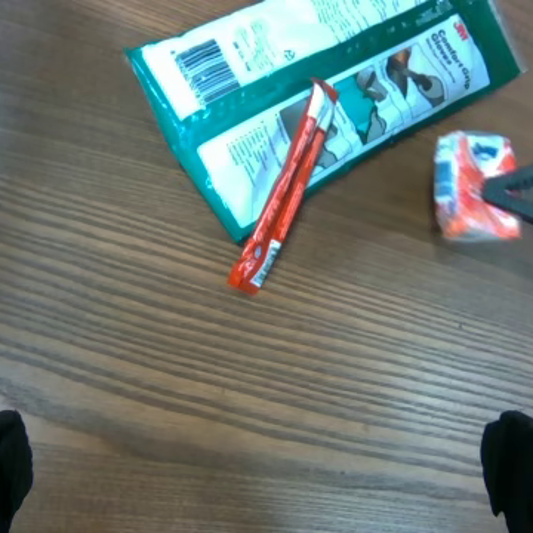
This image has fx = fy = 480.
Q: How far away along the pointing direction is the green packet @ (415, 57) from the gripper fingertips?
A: 322 mm
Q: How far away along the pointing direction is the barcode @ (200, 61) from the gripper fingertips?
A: 267 mm
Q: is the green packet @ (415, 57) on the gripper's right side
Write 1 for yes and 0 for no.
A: 1
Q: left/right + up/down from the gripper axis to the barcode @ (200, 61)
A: left: 41 mm, up: 56 mm
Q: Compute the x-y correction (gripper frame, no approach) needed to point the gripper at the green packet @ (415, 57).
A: right: 114 mm, up: 56 mm
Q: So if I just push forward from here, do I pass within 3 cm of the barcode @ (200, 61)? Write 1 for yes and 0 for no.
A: 0
